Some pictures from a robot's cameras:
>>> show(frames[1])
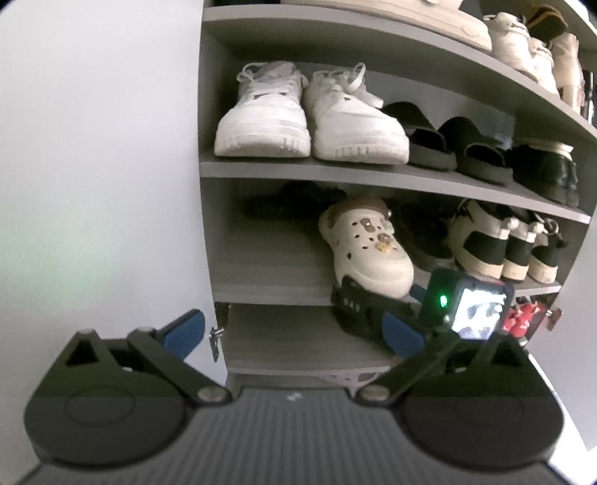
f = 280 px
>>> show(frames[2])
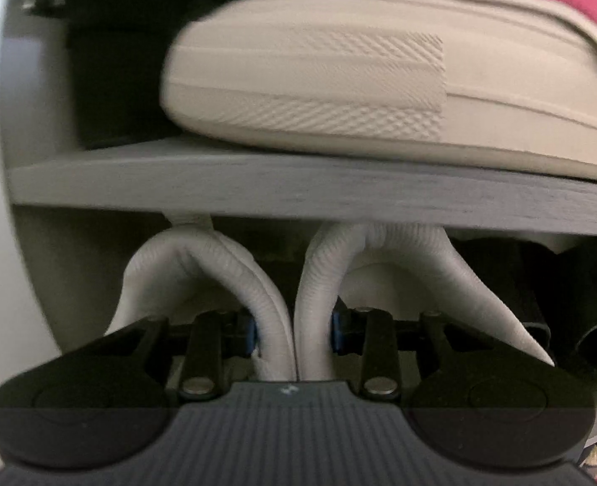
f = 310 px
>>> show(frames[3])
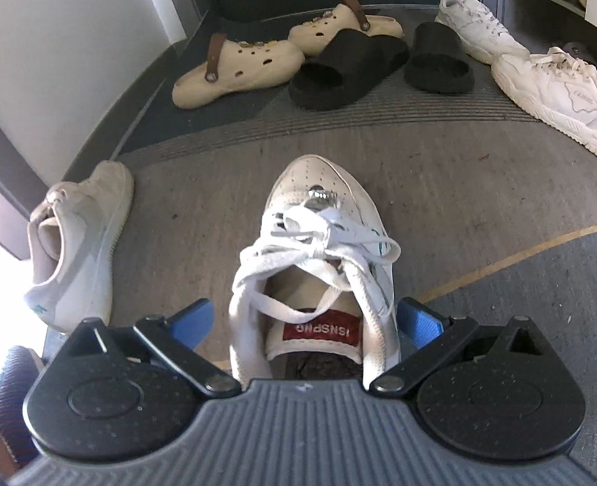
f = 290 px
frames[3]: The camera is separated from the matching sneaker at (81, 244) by 25 cm.
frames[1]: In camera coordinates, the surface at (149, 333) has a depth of 9 cm.
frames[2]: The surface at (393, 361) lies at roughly 7 cm from the camera.
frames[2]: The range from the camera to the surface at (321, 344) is 10 cm.
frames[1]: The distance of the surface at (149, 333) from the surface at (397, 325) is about 11 cm.
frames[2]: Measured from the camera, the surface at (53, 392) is 5 cm away.
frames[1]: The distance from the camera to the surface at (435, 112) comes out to 54 cm.
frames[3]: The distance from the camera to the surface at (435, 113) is 33 cm.
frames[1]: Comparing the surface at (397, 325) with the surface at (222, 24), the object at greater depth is the surface at (222, 24).
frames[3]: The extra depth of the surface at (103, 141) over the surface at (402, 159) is 16 cm.
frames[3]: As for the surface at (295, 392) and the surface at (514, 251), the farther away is the surface at (514, 251).
